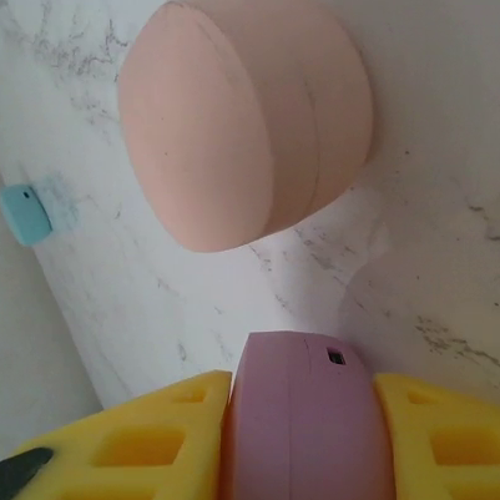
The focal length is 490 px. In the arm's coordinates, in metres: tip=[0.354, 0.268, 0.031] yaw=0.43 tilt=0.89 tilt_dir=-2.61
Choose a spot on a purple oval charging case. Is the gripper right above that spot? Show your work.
Purple oval charging case: pixel (302, 429)
Going straight down, the gripper lands at: (378, 346)
Gap right in the picture ≈ 0.012 m (measured in the arm's xy plane; from this camera angle, the point appears left of the landing spot)
Gap up in the picture ≈ 0.012 m (measured in the arm's xy plane; from this camera angle, the point appears below the landing spot)
Picture right, in the arm's axes = (cos(yaw), sin(yaw)) = (cos(0.43), sin(0.43)) = (0.909, 0.417)
Picture up, in the arm's axes = (-sin(yaw), cos(yaw)) = (-0.417, 0.909)
Move = gap right × picture right + gap up × picture up = 0.012 × (0.909, 0.417) + 0.012 × (-0.417, 0.909) = (0.006, 0.016) m
Target = tip + move = (0.354, 0.268) + (0.006, 0.016) = (0.360, 0.284) m
Distance to move = √(0.006² + 0.016²) = 0.017 m
Lined up (within 0.02 m)? 0.017 < 0.02, so yes
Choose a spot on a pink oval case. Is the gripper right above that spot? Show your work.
Pink oval case: pixel (243, 136)
Going straight down, the gripper lands at: (378, 346)
Gap right in the picture ≈ -0.004 m
Gap up in the picture ≈ 0.053 m
Picture right, in the arm's axes = (cos(yaw), sin(yaw)) = (cos(0.43), sin(0.43)) = (0.909, 0.417)
Picture up, in the arm's axes = (-sin(yaw), cos(yaw)) = (-0.417, 0.909)
Move = gap right × picture right + gap up × picture up = -0.004 × (0.909, 0.417) + 0.053 × (-0.417, 0.909) = (-0.026, 0.047) m
Target = tip + move = (0.354, 0.268) + (-0.026, 0.047) = (0.328, 0.315) m
Distance to move = √((-0.026)² + 0.047²) = 0.054 m
Lined up (within 0.02 m)? 0.054 ≥ 0.02, so no
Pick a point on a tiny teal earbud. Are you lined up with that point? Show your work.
Tiny teal earbud: pixel (26, 213)
Going straight down, the gripper lands at: (378, 346)
Gap right in the picture ≈ -0.361 m
Gap up in the picture ≈ -0.127 m (measured in the arm's xy plane; from this camera angle, the point appears above the landing spot)
Picture right, in the arm's axes = (cos(yaw), sin(yaw)) = (cos(0.43), sin(0.43)) = (0.909, 0.417)
Picture up, in the arm's axes = (-sin(yaw), cos(yaw)) = (-0.417, 0.909)
Move = gap right × picture right + gap up × picture up = -0.361 × (0.909, 0.417) + (-0.127) × (-0.417, 0.909) = (-0.275, -0.266) m
Target = tip + move = (0.354, 0.268) + (-0.275, -0.266) = (0.079, 0.002) m
Distance to move = √((-0.275)² + (-0.266)²) = 0.383 m
Lined up (within 0.02 m)? 0.383 ≥ 0.02, so no
